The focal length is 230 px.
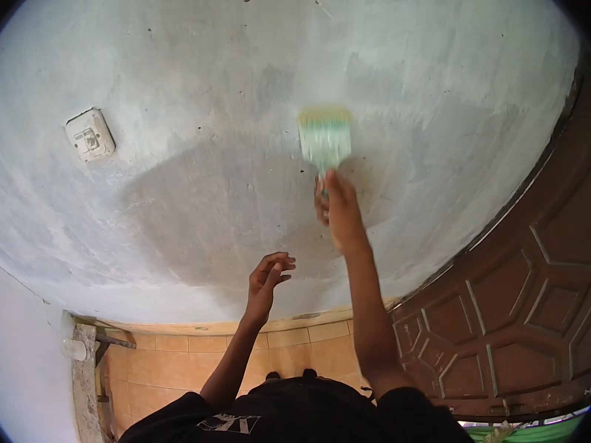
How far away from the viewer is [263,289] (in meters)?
0.40

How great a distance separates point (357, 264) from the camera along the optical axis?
0.33 m

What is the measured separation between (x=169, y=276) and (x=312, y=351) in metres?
1.21

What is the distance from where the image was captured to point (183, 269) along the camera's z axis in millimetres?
571

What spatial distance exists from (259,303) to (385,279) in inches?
26.40

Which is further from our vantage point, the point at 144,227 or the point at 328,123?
the point at 144,227

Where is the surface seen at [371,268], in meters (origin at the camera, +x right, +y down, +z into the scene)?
(0.117, 0.071, 0.332)

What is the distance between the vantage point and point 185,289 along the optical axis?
67.3cm

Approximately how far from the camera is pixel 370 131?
317 mm

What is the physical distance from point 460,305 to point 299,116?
1030 millimetres

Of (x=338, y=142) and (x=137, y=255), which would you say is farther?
(x=137, y=255)

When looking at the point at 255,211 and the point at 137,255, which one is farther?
the point at 137,255

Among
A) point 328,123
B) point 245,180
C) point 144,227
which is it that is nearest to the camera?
point 328,123

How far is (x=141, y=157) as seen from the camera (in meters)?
0.27

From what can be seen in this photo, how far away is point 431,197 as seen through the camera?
481 millimetres

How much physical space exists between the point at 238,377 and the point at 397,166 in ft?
1.73

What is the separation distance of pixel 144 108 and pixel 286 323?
1321 mm

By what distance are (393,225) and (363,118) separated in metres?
0.34

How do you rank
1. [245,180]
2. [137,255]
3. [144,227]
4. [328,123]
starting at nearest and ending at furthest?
[328,123], [245,180], [144,227], [137,255]

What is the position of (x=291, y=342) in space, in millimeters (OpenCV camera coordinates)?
(-23, 837, 1423)

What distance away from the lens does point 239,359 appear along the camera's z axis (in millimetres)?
385

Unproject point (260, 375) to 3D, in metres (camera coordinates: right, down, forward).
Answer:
(-0.231, 1.039, 1.270)

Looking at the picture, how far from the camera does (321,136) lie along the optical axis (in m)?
0.29
